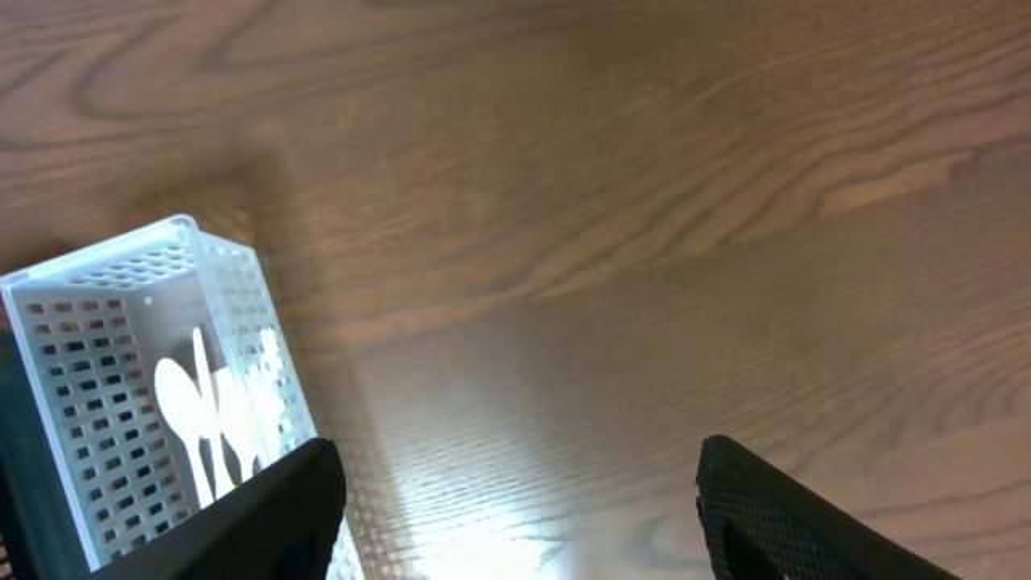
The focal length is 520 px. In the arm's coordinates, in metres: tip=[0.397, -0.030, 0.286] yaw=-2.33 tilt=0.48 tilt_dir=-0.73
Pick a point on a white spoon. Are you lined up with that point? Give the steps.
White spoon: at (181, 403)
Spot straight below the gripper: (517, 354)
Offset right in the picture ≈ -0.246 m
Offset up in the picture ≈ -0.039 m
Picture right, in the arm's axes = (cos(yaw), sin(yaw)) = (cos(-2.33), sin(-2.33)) = (-0.688, -0.725)
Picture up, in the arm's axes = (-sin(yaw), cos(yaw)) = (0.725, -0.688)
Move = offset right × picture right + offset up × picture up = -0.246 × (-0.688, -0.725) + (-0.039) × (0.725, -0.688) = (0.141, 0.205) m
Target = tip + move = (0.397, -0.030) + (0.141, 0.205) = (0.538, 0.175) m
Length of the move = √(0.141² + 0.205²) = 0.249 m
Lined up (within 0.02 m)? 0.249 ≥ 0.02, so no
